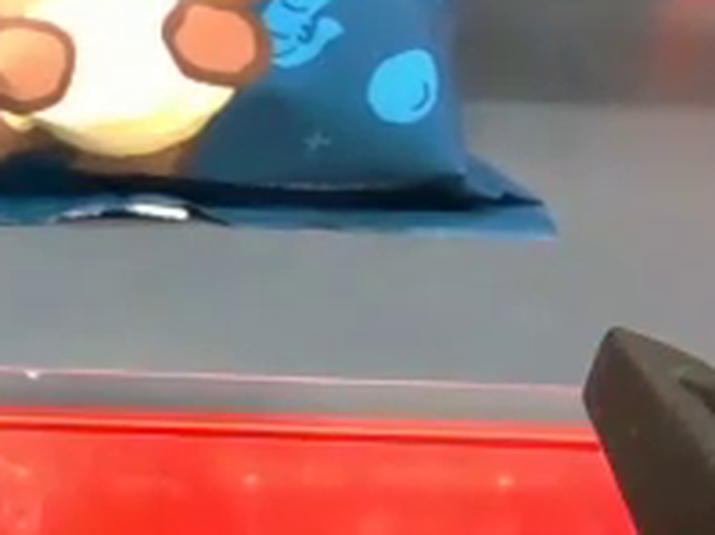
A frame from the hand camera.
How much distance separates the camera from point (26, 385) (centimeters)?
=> about 24 cm
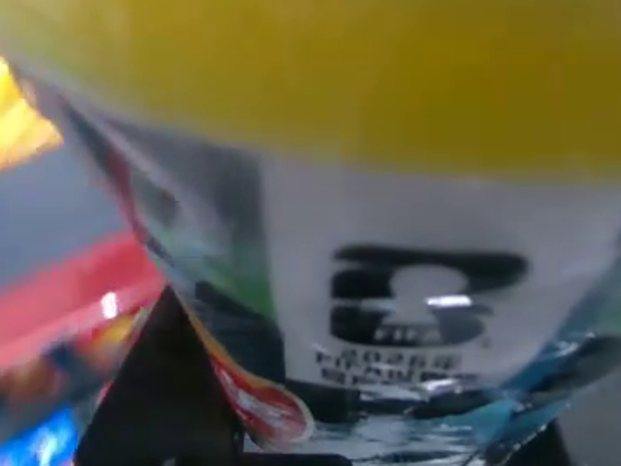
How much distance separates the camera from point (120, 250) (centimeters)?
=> about 33 cm
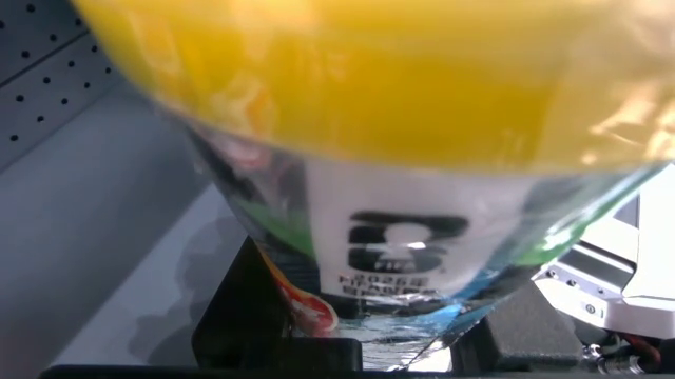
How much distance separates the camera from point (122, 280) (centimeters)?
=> about 25 cm
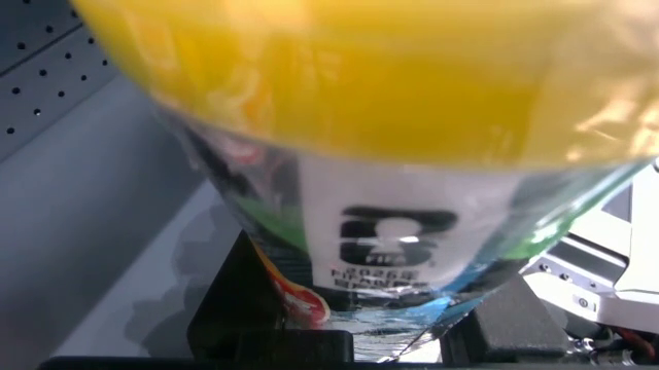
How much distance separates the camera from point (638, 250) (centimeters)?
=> about 36 cm
